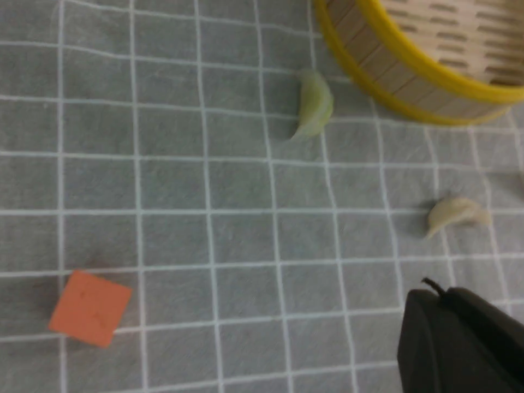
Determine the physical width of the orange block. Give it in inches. 1.3 inches
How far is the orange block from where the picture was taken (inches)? 10.8 inches
